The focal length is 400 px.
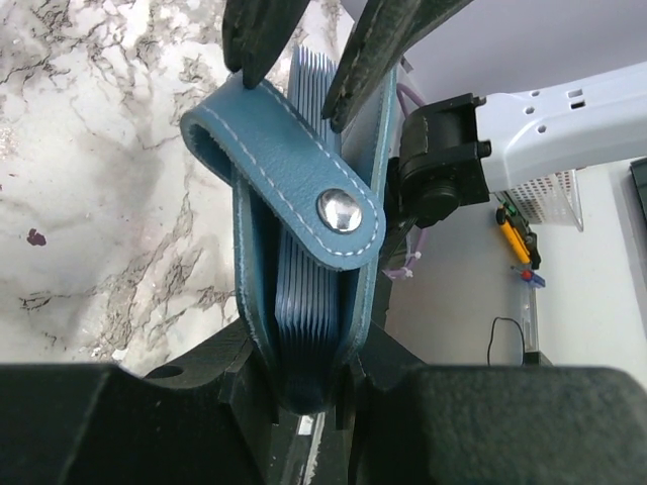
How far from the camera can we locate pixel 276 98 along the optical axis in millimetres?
80

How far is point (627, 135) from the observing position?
257mm

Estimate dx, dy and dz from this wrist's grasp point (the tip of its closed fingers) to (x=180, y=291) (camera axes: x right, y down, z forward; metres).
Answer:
(-0.089, 0.010, 0.110)

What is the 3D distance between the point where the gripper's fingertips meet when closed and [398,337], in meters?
0.298

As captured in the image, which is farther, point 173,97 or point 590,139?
point 173,97

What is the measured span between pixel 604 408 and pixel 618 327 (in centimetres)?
253.3

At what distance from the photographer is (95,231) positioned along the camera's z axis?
22.9cm

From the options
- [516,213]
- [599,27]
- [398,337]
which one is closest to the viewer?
[398,337]

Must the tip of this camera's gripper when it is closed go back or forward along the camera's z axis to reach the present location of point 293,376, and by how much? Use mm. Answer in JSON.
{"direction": "back", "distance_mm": 55}

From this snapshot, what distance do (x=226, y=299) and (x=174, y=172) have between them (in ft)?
0.318

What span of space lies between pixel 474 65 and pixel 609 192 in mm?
2380

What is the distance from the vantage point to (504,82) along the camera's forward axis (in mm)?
576

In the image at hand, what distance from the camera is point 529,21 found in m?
0.499

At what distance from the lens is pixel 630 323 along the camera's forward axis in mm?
2018

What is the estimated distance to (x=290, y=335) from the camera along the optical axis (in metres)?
0.085

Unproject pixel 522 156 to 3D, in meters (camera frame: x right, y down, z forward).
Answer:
(0.140, -0.066, 0.282)

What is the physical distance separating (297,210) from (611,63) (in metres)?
0.628

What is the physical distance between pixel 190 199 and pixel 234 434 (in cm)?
23.3

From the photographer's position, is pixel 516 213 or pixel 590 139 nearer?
pixel 590 139

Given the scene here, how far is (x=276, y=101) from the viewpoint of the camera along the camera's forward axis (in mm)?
80

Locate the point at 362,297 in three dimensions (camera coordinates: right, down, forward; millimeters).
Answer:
(7, 11, 83)

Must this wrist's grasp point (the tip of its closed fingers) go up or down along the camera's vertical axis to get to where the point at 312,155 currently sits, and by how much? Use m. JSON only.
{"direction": "up", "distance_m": 0.037}

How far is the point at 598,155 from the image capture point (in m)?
0.272

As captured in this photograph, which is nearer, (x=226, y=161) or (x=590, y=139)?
(x=226, y=161)

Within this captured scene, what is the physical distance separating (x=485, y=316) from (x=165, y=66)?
53.9cm

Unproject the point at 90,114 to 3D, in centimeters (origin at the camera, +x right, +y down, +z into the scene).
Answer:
(-14.6, -8.2, 24.2)

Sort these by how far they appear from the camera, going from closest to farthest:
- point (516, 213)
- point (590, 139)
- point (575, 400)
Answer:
point (575, 400) → point (590, 139) → point (516, 213)
